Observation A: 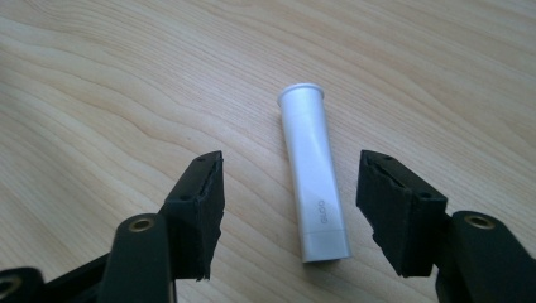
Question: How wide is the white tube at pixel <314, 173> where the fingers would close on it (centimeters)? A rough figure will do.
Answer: About 2 cm.

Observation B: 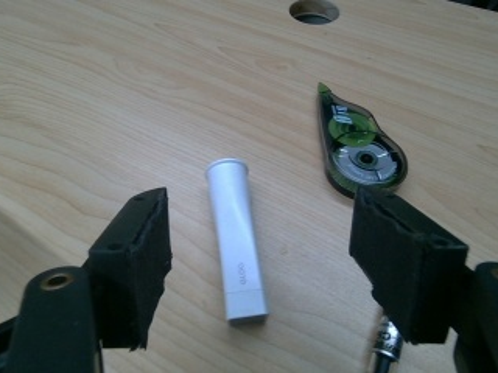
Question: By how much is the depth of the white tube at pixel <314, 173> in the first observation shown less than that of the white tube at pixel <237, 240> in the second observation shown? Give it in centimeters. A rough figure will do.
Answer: 4 cm.

